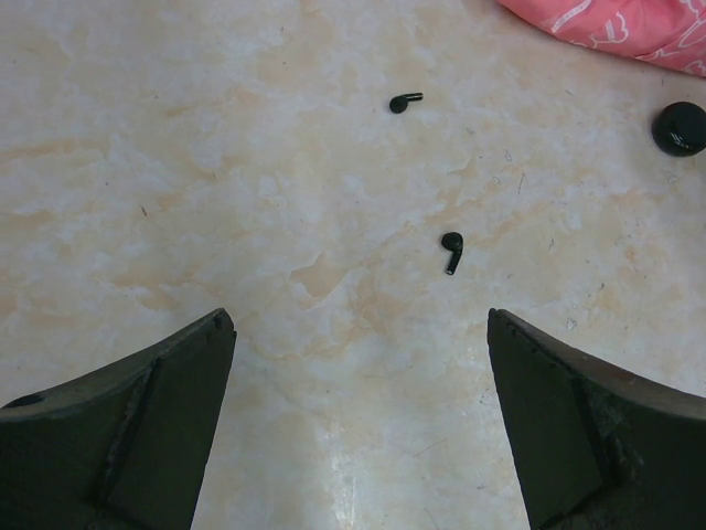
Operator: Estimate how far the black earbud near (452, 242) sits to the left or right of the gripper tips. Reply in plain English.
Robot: The arm's lateral step to align the jaws with the black earbud near (452, 242) is 0.070 m right.
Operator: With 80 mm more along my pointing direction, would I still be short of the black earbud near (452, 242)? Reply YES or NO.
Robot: YES.
